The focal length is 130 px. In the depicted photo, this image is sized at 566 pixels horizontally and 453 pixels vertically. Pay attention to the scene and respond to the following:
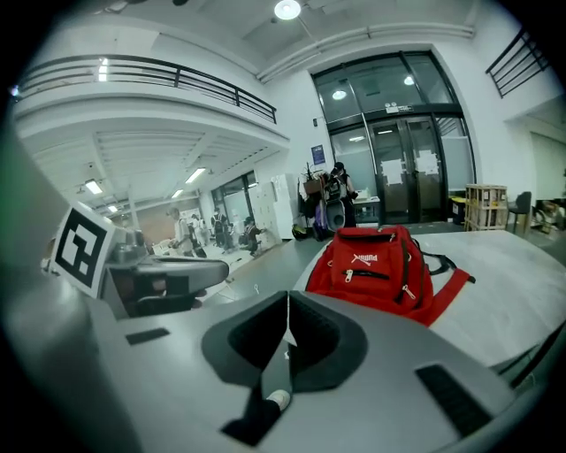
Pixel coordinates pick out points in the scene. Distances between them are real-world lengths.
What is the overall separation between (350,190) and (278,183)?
191.9cm

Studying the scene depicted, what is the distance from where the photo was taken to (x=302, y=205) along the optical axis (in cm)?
301.0

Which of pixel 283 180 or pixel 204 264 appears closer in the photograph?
pixel 204 264

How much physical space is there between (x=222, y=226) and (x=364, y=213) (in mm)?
3675

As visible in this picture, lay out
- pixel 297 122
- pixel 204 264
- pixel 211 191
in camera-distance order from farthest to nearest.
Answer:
pixel 211 191
pixel 297 122
pixel 204 264

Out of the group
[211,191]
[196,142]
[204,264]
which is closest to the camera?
[204,264]

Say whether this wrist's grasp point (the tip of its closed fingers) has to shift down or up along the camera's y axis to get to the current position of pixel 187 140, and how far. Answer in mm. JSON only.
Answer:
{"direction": "up", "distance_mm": 1693}

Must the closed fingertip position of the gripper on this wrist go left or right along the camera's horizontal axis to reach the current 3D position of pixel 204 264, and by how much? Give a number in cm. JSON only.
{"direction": "left", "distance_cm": 8.4}

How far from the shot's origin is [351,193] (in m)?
1.88

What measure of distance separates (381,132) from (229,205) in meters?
4.51

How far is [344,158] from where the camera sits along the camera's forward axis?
2.88 metres

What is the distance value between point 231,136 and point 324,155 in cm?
200.5

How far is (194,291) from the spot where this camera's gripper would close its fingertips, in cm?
9.1

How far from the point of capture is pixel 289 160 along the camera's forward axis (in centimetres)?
323.8

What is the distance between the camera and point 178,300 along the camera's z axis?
0.341ft

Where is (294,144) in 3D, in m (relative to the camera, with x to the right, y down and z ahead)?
(0.141, -2.054, 3.075)

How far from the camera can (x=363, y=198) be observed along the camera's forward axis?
201.3 centimetres

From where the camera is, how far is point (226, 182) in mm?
4074

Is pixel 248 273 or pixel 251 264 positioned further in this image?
pixel 251 264

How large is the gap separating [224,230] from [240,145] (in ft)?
7.59

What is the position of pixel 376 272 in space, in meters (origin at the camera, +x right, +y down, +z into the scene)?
(0.238, 0.126, 0.313)

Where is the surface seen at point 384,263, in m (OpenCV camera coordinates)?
(0.275, 0.108, 0.328)

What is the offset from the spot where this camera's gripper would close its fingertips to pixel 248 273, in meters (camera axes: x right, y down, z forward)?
(-0.692, 0.782, 2.072)

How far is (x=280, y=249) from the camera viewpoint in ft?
10.13

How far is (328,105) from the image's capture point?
261.9 cm

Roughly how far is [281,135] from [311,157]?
88.7 centimetres

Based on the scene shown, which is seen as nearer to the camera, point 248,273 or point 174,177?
point 248,273
